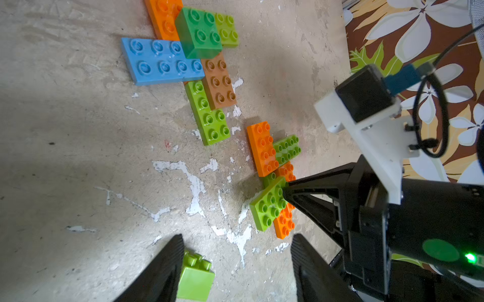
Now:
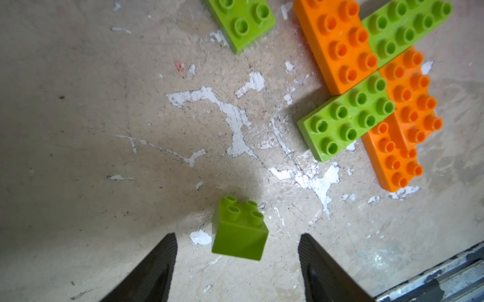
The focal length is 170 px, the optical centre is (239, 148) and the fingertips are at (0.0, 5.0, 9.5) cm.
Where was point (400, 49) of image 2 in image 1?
[285, 161]
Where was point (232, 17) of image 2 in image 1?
[210, 128]
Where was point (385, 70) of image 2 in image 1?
[280, 169]
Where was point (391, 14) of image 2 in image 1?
[283, 146]
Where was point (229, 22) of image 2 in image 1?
[208, 130]
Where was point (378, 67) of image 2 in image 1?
[278, 167]
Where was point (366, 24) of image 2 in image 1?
[274, 147]
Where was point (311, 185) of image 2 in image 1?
[235, 240]
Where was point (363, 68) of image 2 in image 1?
[272, 166]
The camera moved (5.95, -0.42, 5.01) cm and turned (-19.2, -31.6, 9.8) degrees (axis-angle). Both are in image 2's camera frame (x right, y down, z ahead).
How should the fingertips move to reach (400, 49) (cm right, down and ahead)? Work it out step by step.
In image 1: (285, 161)
Lens distortion: small, but non-square pixels can throw off triangulation
Depth ≈ 11.6 cm
Right of the camera ≈ 11.0 cm
Down from the camera ≈ -6.3 cm
Offset = (right, down, depth) − fingertips = (11.0, -6.3, 11.6) − (0.0, 5.0, 9.5) = (11.0, -11.3, 2.1) cm
Would closing now pinch that exact spot? no
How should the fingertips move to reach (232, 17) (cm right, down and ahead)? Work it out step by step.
In image 1: (210, 128)
Lens distortion: small
With the camera's turn undone = (210, 128) rotated by (19.2, 31.6, -9.8) degrees = (301, 58)
Shift in x = 301 − 232 = 69 px
Pixels from centre = 301 − 239 = 62 px
Depth = (focal length × move right − pixels from centre × move ahead) / shift = (170 × 5.95 − 62 × 5.01) / 69 = (1011.5 − 310.62) / 69 = 700.88 / 69 = 10.2 cm
Right of the camera ≈ -0.5 cm
Down from the camera ≈ -7.4 cm
Offset = (right, down, depth) − fingertips = (-0.5, -7.4, 10.2) − (0.0, 5.0, 9.5) = (-0.5, -12.4, 0.7) cm
Would closing now pinch that exact spot? no
